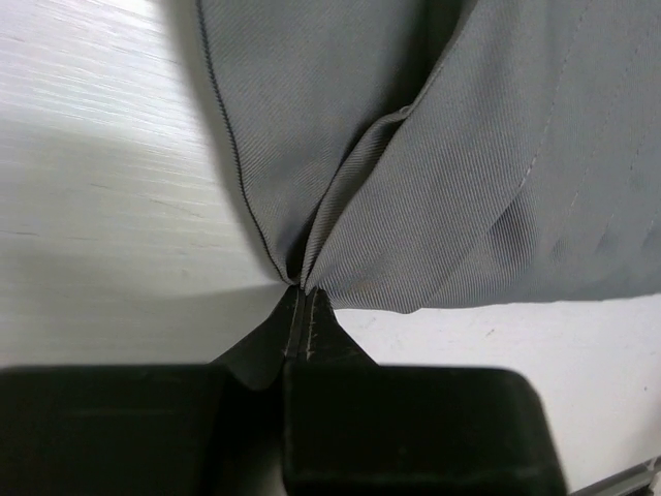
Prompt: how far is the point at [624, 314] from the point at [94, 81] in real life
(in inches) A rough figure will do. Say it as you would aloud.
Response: Fourteen inches.

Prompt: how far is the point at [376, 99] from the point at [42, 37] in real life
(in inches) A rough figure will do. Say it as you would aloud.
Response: Four inches.

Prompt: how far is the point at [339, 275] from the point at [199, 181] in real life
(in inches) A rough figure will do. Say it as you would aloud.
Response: Two inches.

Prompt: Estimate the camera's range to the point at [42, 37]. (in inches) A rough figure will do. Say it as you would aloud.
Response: Four inches.

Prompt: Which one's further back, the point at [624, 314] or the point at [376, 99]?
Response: The point at [624, 314].

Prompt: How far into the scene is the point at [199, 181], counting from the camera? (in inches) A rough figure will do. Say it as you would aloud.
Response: Five inches.

